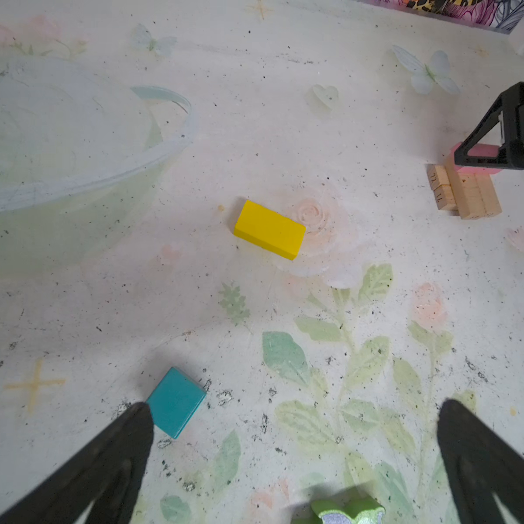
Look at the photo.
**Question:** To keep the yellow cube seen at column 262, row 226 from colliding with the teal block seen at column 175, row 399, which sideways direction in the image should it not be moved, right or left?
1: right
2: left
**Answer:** 2

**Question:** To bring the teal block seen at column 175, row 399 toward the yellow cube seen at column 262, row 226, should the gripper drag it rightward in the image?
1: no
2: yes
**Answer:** 2

